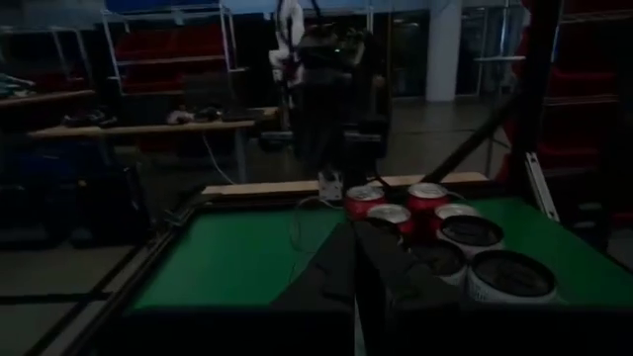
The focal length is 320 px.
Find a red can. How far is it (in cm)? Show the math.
Position in the image: (427, 193)
Edges: (408, 198), (449, 198)
Apparent size = 449 - 408 = 41 px
Real size ≈ 5.7 cm
Depth = focal length × real size / apparent size = 320 × 5.7 / 41 = 44.5 cm
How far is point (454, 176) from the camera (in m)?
0.836
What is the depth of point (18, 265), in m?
2.099
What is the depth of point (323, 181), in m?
0.796
